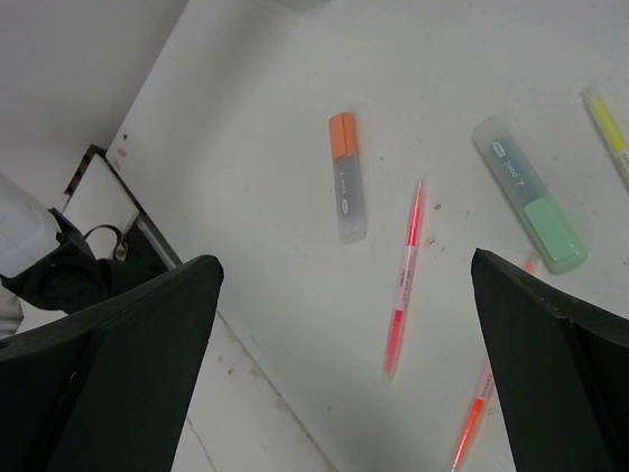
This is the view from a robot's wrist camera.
Are my fingertips within 100 millimetres of the orange-capped highlighter located at (348, 175)? Answer: no
